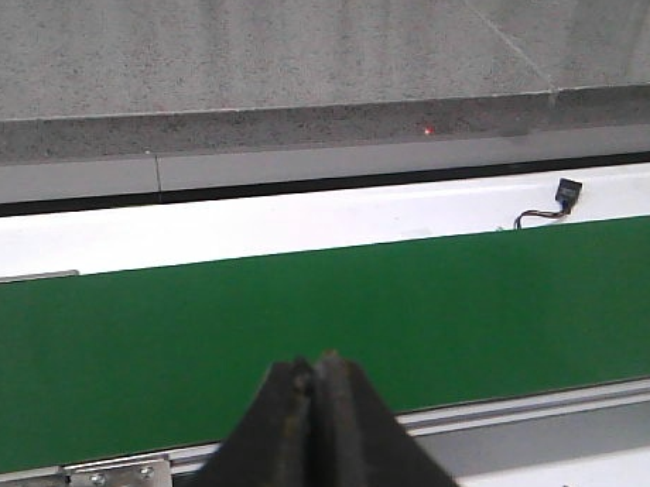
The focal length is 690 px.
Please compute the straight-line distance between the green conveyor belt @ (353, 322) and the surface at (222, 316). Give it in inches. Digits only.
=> 3.3
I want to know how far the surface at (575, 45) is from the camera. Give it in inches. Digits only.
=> 29.3
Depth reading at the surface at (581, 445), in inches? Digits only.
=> 18.0
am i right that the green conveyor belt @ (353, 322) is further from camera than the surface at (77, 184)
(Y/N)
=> N.
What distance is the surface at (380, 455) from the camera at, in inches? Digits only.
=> 3.3
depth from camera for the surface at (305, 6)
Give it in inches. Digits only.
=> 31.9
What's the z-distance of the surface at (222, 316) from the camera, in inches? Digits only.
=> 17.3
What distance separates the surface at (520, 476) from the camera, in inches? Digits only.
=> 17.3
